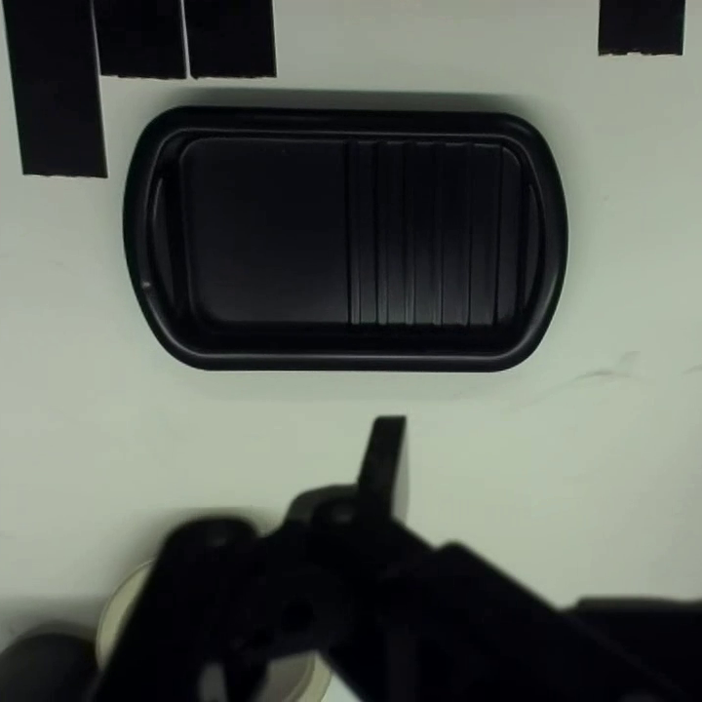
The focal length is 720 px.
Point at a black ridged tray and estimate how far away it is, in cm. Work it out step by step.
Location: (346, 234)
Opposite edges: (124, 238), (566, 240)
Apparent span = sqrt((566 - 124)^2 + (240 - 238)^2) = 442 px
Actual span: about 26.1 cm
Distance from the camera = focal length * actual span / apparent span = 720 * 26.1 / 442 = 42.5 cm
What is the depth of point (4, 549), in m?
0.50
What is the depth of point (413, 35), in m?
0.41
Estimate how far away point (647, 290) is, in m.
0.46
